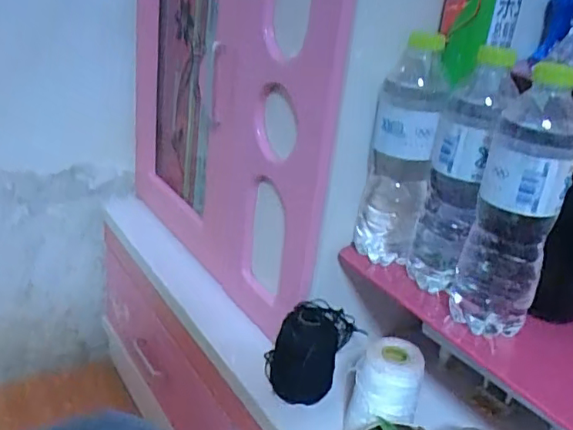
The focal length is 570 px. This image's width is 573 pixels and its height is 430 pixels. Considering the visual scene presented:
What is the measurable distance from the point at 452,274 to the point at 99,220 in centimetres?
60.3

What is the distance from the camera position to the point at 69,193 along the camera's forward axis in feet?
2.926

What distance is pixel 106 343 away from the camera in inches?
40.96

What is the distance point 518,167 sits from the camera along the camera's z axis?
1.342 ft

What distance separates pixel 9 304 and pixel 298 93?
0.593 m

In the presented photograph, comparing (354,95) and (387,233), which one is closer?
(387,233)

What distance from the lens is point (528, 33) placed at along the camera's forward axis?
1.886 feet

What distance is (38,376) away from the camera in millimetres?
980

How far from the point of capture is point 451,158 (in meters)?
0.474

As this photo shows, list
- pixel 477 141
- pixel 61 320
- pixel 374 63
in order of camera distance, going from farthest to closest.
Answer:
pixel 61 320, pixel 374 63, pixel 477 141

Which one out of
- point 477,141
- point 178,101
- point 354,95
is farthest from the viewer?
point 178,101

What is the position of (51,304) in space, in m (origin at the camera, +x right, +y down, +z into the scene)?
(-0.407, 0.154, 0.982)

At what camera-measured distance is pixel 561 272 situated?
47.4 centimetres

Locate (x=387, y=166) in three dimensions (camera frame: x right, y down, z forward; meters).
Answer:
(0.093, -0.045, 0.524)

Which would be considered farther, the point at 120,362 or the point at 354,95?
the point at 120,362

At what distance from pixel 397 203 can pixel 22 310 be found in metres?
0.723

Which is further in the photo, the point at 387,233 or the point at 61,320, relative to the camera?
the point at 61,320

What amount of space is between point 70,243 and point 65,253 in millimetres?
20

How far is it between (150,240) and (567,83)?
63.2cm

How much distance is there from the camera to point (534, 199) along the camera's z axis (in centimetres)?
41.3

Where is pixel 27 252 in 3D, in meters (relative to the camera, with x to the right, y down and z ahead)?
(-0.424, 0.061, 0.930)

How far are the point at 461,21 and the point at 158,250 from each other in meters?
0.538

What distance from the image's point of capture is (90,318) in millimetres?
1036
